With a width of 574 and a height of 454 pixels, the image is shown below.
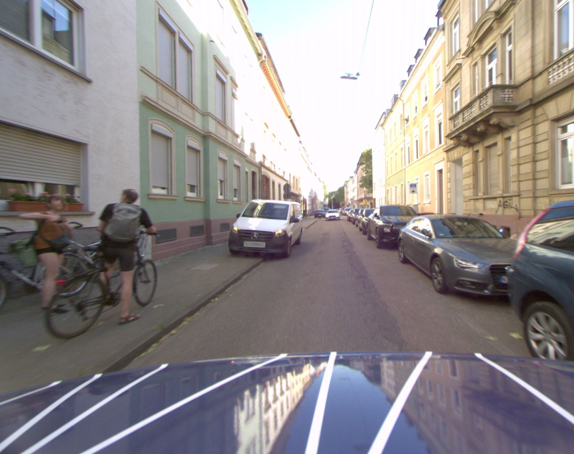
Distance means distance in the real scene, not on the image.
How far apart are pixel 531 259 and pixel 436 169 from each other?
1584cm

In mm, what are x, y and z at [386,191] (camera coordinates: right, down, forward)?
(12516, -4450, 33412)

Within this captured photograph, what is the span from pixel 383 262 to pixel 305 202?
38191mm

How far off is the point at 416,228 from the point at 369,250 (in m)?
3.93

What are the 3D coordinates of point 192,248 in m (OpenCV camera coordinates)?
(-3.16, 0.71, 10.51)

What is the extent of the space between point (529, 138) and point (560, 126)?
93cm

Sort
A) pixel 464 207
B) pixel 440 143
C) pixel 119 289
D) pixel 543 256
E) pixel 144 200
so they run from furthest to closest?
pixel 440 143, pixel 464 207, pixel 144 200, pixel 119 289, pixel 543 256

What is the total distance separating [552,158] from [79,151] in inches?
466

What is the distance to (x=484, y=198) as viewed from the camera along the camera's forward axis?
1031cm

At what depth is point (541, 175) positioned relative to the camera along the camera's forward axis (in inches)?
291

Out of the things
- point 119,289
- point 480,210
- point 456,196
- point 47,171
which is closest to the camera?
point 119,289

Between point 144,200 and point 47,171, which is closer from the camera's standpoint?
point 47,171

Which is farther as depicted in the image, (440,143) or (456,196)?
(440,143)

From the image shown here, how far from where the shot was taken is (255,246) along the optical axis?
868 centimetres

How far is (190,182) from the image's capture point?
10933 millimetres

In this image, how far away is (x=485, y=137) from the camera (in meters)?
10.2

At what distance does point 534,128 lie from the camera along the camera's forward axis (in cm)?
749

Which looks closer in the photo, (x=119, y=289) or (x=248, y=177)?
(x=119, y=289)

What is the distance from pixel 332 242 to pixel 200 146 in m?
6.98

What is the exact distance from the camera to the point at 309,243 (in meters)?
13.9

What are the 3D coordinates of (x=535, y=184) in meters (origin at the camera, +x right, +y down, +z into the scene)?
(7.80, -1.30, 7.58)

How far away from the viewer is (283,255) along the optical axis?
890 centimetres

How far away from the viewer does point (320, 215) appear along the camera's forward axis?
1828 inches
